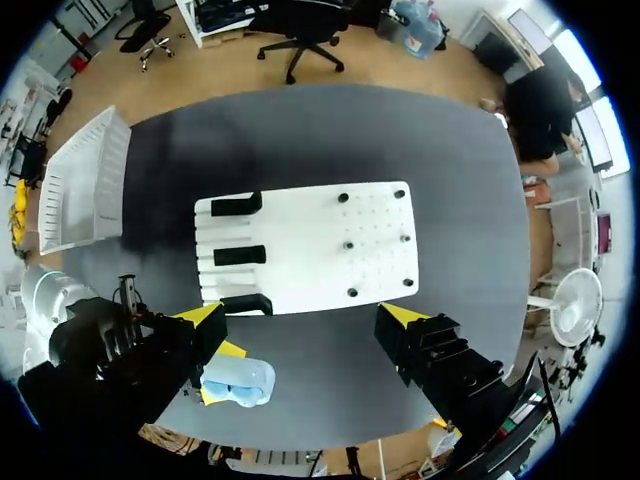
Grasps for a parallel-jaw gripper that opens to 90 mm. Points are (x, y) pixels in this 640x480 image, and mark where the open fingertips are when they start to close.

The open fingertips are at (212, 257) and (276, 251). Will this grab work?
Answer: Yes

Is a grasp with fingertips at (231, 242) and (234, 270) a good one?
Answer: Yes

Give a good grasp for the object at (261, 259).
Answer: [[241, 238], [245, 272]]

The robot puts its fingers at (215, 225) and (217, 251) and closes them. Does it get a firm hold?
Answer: No

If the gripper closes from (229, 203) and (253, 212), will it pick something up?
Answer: No

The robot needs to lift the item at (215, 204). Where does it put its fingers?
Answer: [[239, 191], [241, 224]]

